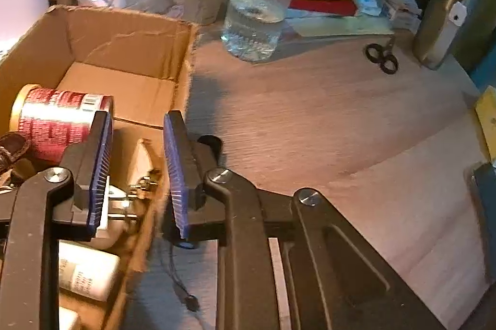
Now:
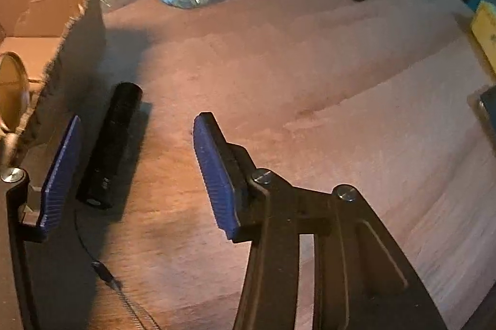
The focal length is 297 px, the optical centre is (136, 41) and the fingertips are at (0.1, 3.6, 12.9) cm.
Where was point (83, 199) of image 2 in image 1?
[177, 242]
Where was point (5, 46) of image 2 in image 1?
[77, 74]
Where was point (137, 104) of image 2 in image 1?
[219, 156]
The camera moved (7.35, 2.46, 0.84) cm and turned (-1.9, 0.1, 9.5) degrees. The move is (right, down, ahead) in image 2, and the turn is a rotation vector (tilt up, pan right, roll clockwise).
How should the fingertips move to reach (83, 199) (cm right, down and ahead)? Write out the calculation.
Same point in image 1: (177, 242)
Lens distortion: too large to triangulate
Depth by eye ≈ 14.6 cm
Right of the camera ≈ -3.0 cm
Down from the camera ≈ 8.8 cm
From the fingertips = (right, down, depth) - fingertips = (-3.0, 8.8, 14.6) - (0.1, 3.6, 12.9) = (-3.1, 5.2, 1.7) cm
If I closed now, would that point be between the fingertips? no
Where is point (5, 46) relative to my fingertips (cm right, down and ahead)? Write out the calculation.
Same point in image 1: (77, 74)
Lens distortion: too large to triangulate
Depth by eye ≈ 26.6 cm
Right of the camera ≈ -12.6 cm
Down from the camera ≈ 0.5 cm
From the fingertips = (right, down, depth) - fingertips = (-12.6, 0.5, 26.6) - (0.1, 3.6, 12.9) = (-12.7, -3.1, 13.7) cm
If I closed now, would that point be between the fingertips? no
